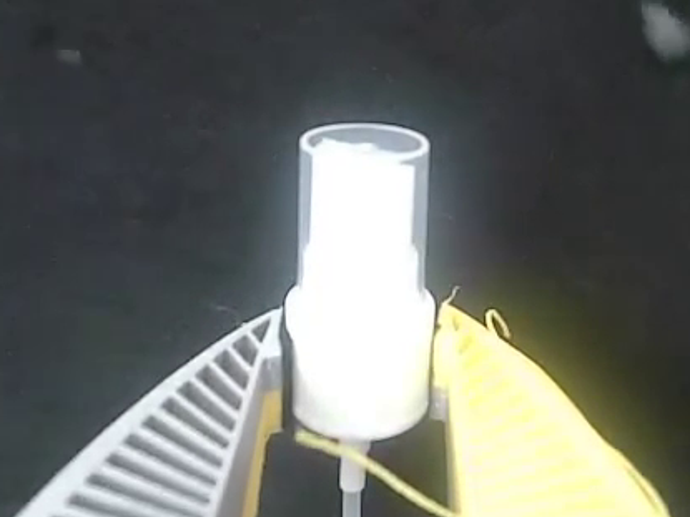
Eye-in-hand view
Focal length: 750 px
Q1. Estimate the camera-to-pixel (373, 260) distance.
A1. 4.5 inches.

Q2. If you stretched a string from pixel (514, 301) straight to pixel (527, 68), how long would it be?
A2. 2.0 inches.

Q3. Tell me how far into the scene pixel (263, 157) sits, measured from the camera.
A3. 6.6 inches.

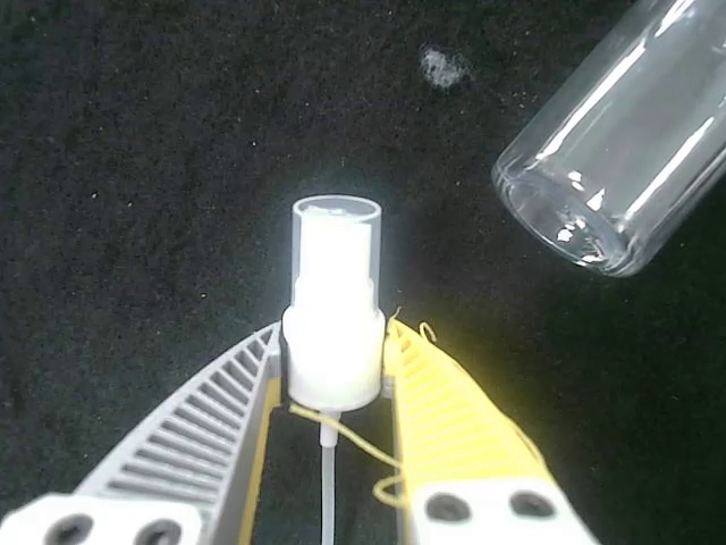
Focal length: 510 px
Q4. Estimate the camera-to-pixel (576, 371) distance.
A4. 5.6 inches.

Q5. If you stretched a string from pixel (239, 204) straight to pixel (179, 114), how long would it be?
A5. 1.3 inches.

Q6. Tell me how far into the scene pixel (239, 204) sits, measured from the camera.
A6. 6.0 inches.

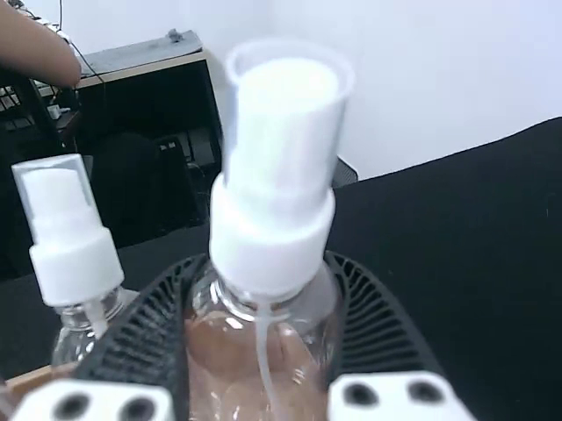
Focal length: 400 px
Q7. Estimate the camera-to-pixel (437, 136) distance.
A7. 29.0 inches.

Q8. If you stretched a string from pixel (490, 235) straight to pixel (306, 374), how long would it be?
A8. 9.4 inches.

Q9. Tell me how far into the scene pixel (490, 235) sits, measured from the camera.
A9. 11.6 inches.

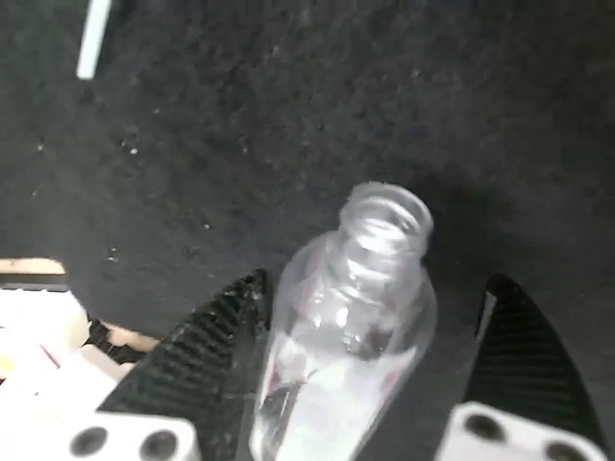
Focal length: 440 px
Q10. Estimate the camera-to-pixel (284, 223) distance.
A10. 5.3 inches.

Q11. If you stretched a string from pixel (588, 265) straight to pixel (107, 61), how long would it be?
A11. 5.4 inches.

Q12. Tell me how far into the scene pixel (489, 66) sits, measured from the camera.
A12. 3.6 inches.

